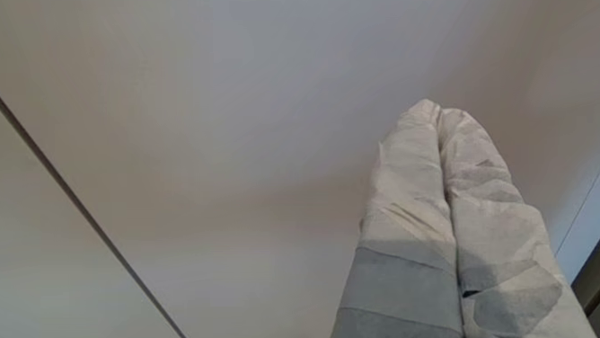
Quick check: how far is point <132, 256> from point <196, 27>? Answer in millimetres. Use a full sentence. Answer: As the crow flies, point <132, 256> to point <196, 27> is 231 mm.
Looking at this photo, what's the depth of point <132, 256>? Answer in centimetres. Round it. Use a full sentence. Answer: Along the camera's viewing axis, point <132, 256> is 47 cm out.
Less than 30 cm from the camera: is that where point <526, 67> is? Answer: nope
